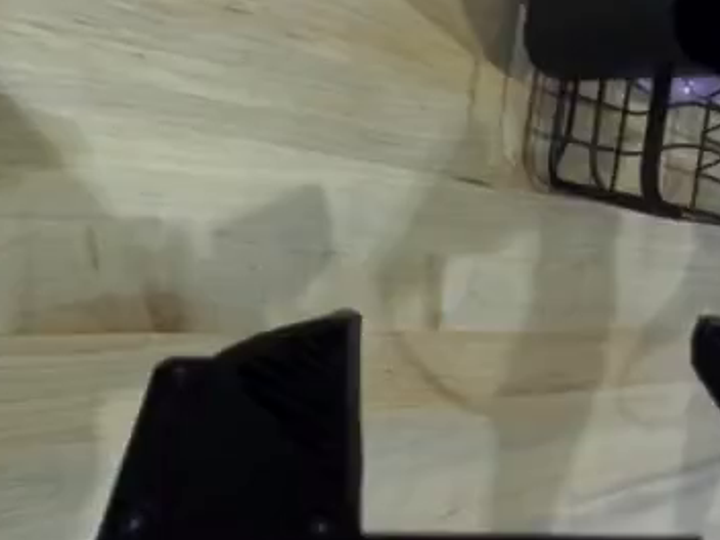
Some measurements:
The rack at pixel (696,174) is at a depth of 603 mm.
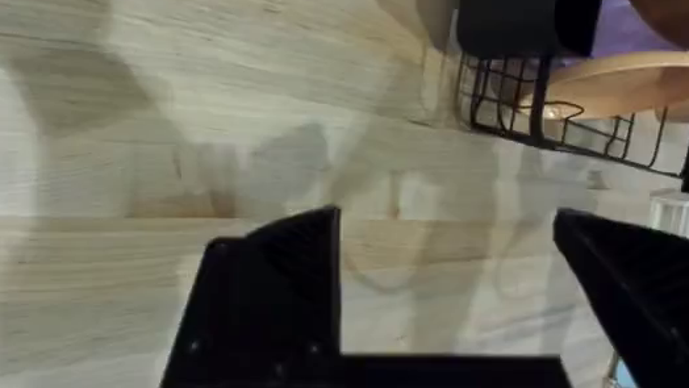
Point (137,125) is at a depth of 291 mm.
